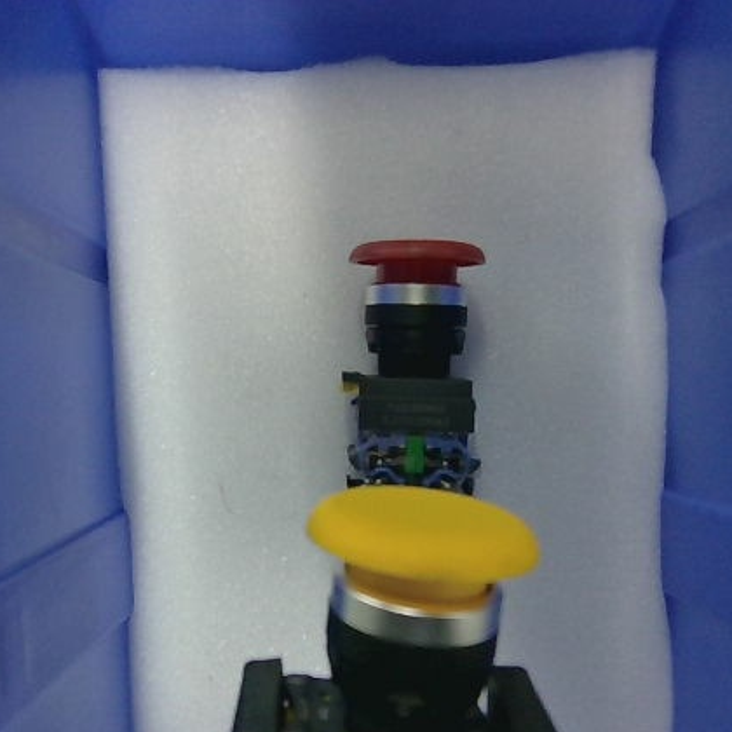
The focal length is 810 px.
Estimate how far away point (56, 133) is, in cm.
21.8
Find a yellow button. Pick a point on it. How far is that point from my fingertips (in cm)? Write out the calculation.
Where the fingertips would meet: pixel (396, 709), depth ≈ 16.0 cm
Yellow button: pixel (420, 534), depth ≈ 13.3 cm
Forward = object depth - fingertip depth = 13.3 - 16.0 = -2.7 cm
Right of the fingertips ≈ 0.2 cm
Down from the fingertips ≈ -3.9 cm
Total distance = √(forward² + right² + down²) = √((-2.7)² + 0.2² + (-3.9)²) = 4.7 cm
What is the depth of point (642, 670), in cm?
25.7
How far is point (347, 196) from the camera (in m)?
0.252
